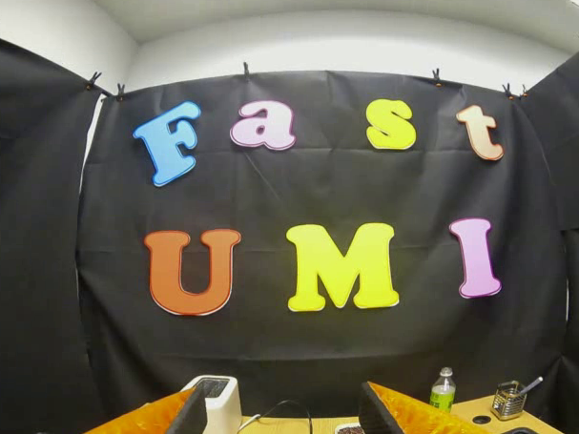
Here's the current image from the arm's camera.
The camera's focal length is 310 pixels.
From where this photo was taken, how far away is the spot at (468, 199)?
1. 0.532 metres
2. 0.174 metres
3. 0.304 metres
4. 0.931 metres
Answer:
4. 0.931 metres
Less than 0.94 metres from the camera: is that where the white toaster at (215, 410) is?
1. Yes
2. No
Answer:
1. Yes
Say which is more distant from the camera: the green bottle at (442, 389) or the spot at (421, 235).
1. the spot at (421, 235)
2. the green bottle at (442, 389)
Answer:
1. the spot at (421, 235)
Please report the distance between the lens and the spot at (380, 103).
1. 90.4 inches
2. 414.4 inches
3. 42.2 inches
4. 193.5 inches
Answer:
3. 42.2 inches
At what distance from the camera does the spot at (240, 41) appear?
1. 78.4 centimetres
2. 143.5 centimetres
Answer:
2. 143.5 centimetres
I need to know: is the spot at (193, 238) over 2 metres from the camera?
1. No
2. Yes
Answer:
1. No
